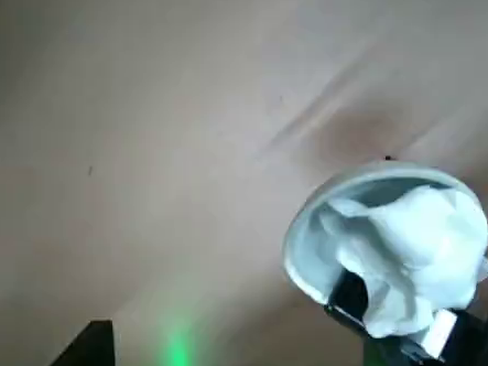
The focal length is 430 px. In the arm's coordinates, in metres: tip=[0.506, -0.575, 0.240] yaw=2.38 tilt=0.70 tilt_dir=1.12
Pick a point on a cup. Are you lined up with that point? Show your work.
Cup: pixel (312, 239)
Going straight down, the gripper lands at: (176, 37)
Gap right in the picture ≈ 0.057 m
Gap up in the picture ≈ -0.061 m
Picture right, in the arm's axes = (cos(yaw), sin(yaw)) = (cos(2.38), sin(2.38)) = (-0.724, 0.690)
Picture up, in the arm's axes = (-sin(yaw), cos(yaw)) = (-0.690, -0.724)
Move = gap right × picture right + gap up × picture up = 0.057 × (-0.724, 0.690) + (-0.061) × (-0.690, -0.724) = (0.001, 0.083) m
Target = tip + move = (0.506, -0.575) + (0.001, 0.083) = (0.507, -0.492) m
Length of the move = √(0.001² + 0.083²) = 0.083 m
Lined up (within 0.02 m)? 0.083 ≥ 0.02, so no
